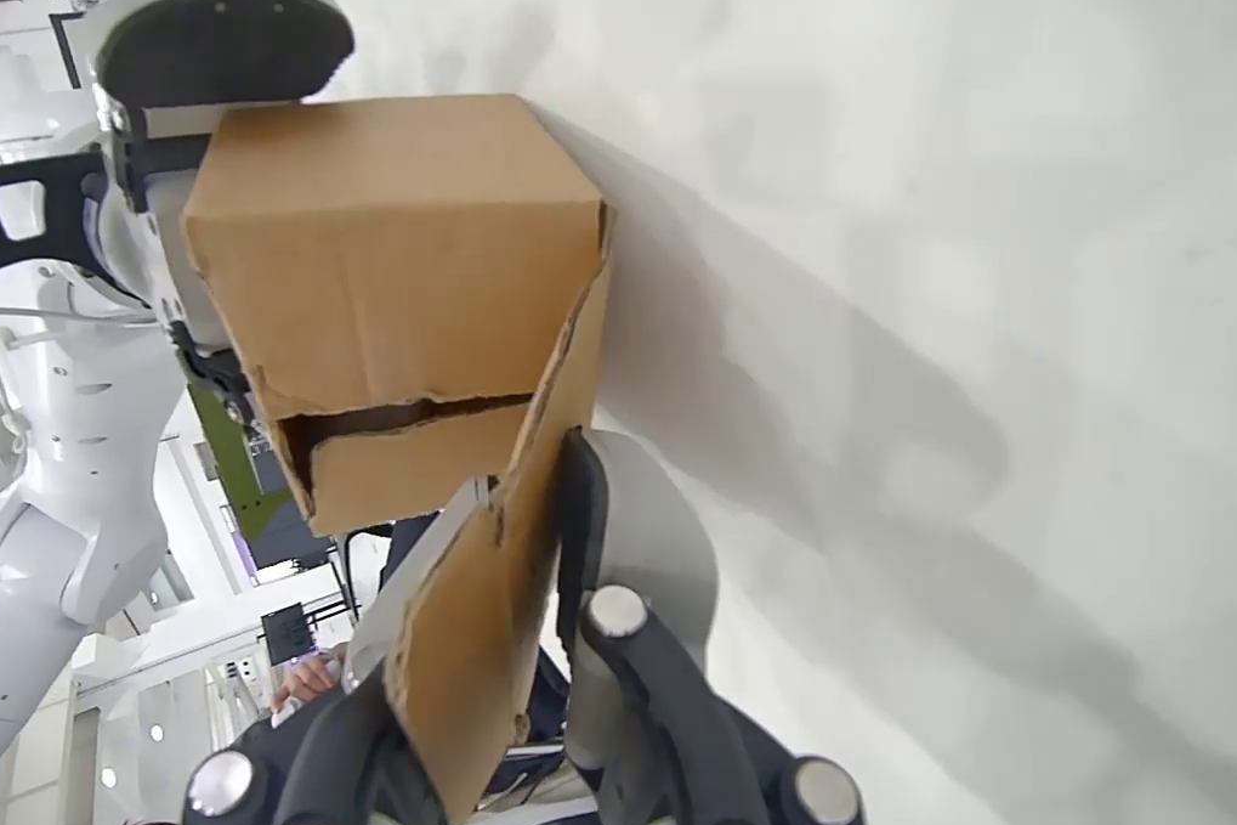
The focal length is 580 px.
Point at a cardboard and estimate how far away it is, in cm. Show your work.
Position in the image: (393, 261)
Edges: (237, 351), (598, 193)
Size in pixels = sqrt((598 - 237)^2 + (351 - 193)^2) = 394 px
Real size: about 8.3 cm
Depth = focal length * real size / size in pixels = 580 * 8.3 / 394 = 12.2 cm
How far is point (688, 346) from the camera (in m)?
0.135
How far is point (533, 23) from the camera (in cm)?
14.5
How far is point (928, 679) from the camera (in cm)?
10.4
